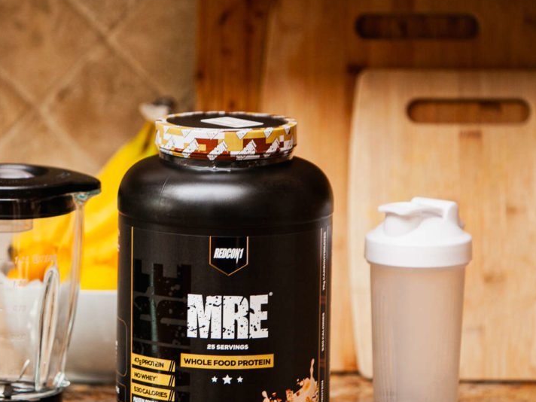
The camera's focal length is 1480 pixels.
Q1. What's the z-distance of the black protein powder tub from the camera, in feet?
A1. 4.0 ft

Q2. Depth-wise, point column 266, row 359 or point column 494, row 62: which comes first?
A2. point column 266, row 359

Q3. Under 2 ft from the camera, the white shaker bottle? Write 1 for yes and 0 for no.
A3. 0

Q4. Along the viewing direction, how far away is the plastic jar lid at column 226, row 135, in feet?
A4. 3.9 ft

